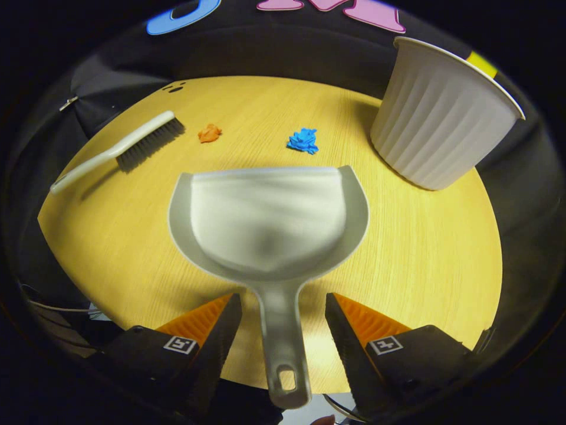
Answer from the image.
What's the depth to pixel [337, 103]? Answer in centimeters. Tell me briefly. It's 37.7 cm away.
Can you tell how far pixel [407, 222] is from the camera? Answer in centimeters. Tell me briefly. I'd estimate 21.8 cm.
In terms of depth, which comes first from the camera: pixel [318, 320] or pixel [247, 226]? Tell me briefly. That would be pixel [318, 320].
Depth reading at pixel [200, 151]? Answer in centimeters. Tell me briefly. 25.5 cm, roughly.
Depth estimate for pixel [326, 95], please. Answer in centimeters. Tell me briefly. 40.1 cm from the camera.
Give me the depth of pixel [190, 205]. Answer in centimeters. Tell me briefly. Around 20.0 cm.
